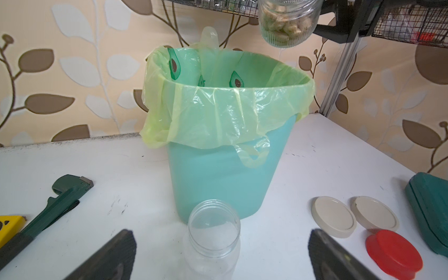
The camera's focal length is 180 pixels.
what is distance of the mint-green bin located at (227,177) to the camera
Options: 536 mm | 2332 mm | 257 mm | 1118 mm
257 mm
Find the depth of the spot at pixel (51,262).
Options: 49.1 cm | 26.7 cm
26.7 cm
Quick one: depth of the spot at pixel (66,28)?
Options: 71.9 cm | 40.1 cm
40.1 cm
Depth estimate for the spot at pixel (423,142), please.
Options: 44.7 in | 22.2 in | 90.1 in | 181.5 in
22.2 in
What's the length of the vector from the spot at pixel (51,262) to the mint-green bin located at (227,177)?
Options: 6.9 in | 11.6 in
11.6 in
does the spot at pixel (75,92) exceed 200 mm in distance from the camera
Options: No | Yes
Yes
